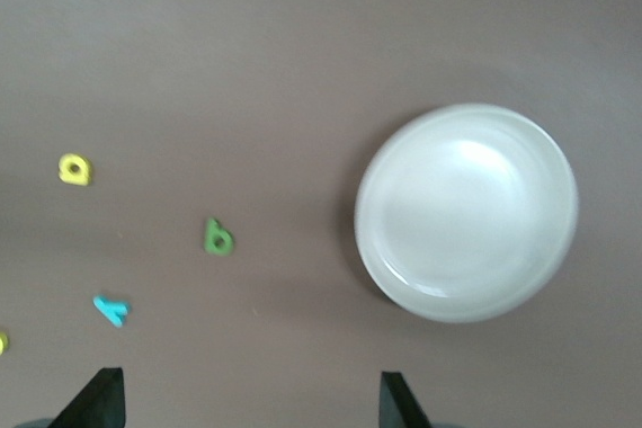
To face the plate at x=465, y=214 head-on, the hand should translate 0.184 meters to the right and 0.038 meters up.
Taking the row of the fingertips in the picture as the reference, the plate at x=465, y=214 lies above it.
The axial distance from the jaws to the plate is 0.249 meters.
